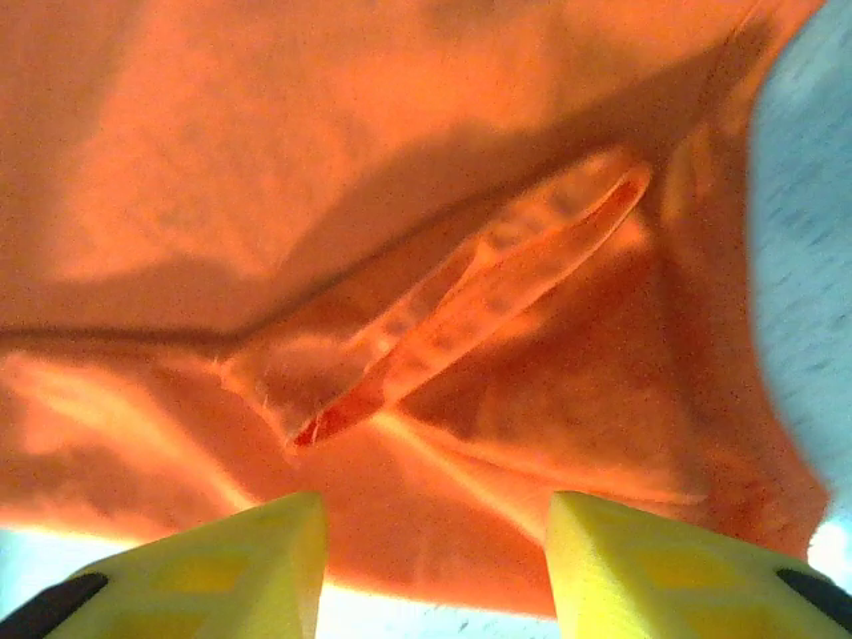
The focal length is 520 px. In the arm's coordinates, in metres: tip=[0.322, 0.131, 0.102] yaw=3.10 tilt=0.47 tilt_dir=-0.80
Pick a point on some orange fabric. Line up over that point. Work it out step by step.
Orange fabric: pixel (211, 159)
Where the gripper would land: (523, 395)
Error right in the image ≈ -0.128 m
Error up in the image ≈ 0.085 m
Image right, in the arm's axes = (cos(yaw), sin(yaw)) = (cos(3.10), sin(3.10)) = (-0.999, 0.042)
Image up, in the arm's axes = (-sin(yaw), cos(yaw)) = (-0.042, -0.999)
Move = error right × image right + error up × image up = -0.128 × (-0.999, 0.042) + 0.085 × (-0.042, -0.999) = (0.124, -0.090) m
New position = tip + move = (0.322, 0.131) + (0.124, -0.090) = (0.446, 0.041) m
Distance to move = √(0.124² + (-0.090)²) = 0.153 m
Already lined up (within 0.02 m)? 0.153 ≥ 0.02, so no
